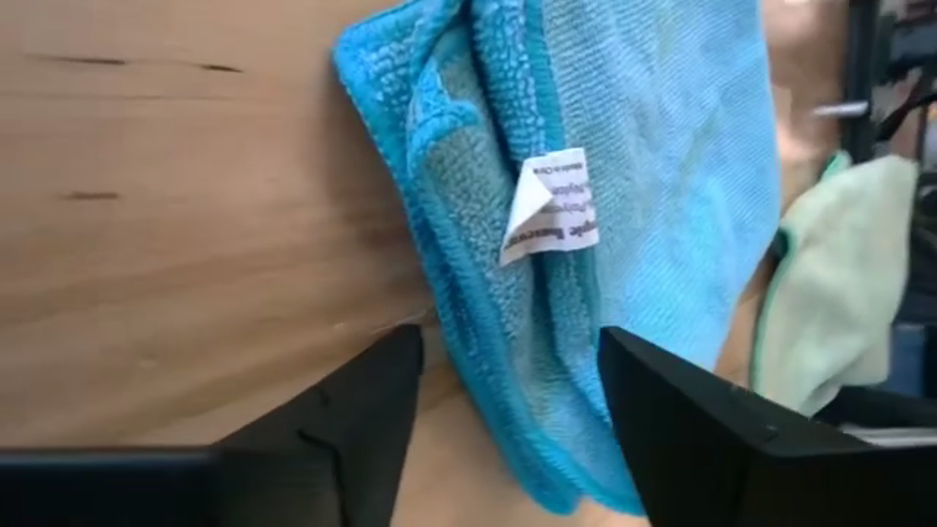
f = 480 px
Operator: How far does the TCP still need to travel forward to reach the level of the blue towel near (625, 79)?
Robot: 0.071 m
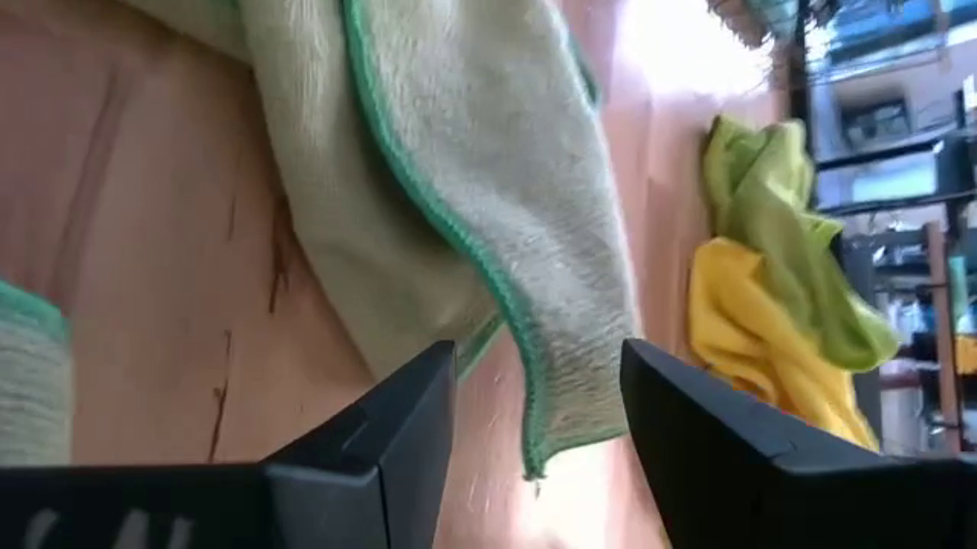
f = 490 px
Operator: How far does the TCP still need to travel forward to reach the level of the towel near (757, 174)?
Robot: 0.234 m
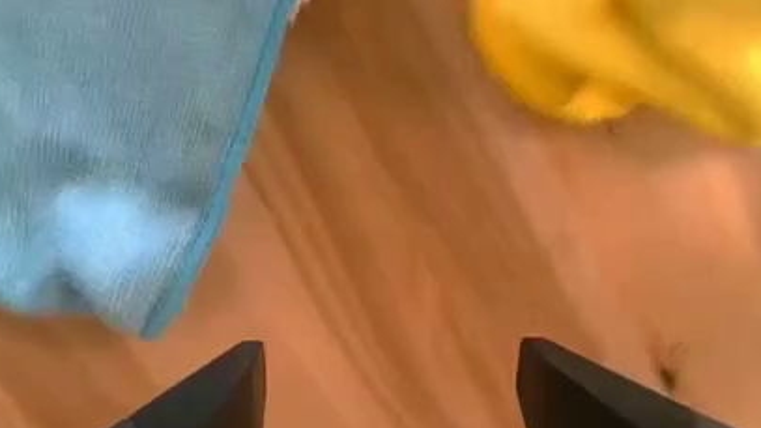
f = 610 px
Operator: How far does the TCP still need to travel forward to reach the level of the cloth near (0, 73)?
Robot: 0.060 m
